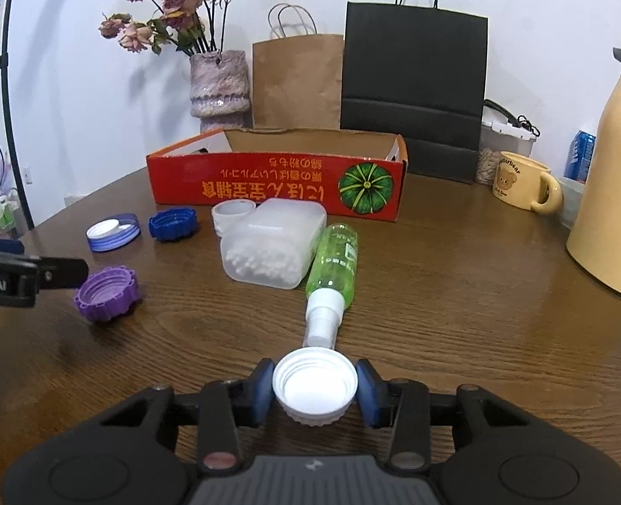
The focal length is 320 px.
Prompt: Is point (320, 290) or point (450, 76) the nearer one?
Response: point (320, 290)

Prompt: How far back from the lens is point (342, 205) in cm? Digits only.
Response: 36.7

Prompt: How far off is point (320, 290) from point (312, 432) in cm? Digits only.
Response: 8.9

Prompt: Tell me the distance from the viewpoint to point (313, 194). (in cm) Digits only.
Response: 36.9

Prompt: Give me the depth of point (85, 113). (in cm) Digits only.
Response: 87.7

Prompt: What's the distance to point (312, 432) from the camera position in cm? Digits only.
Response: 14.1

